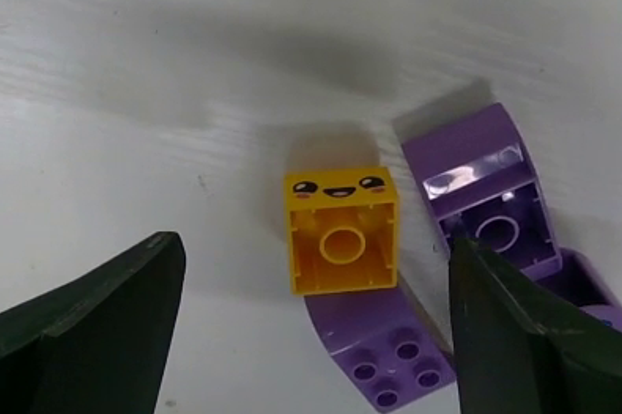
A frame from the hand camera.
Query: Can you measure the small yellow lego at pixel (x=339, y=210) to the purple brick at pixel (x=378, y=332)?
Result: Estimated: 4.7 centimetres.
Query: What's the camera's distance to the small yellow lego at pixel (x=339, y=210)?
Result: Approximately 17.5 centimetres.
Query: The small yellow lego at pixel (x=339, y=210) — how wide is it in reality?
Result: I'd put it at 3.1 centimetres.
Query: The purple brick at pixel (x=378, y=332) — depth?
Result: 19.7 centimetres.
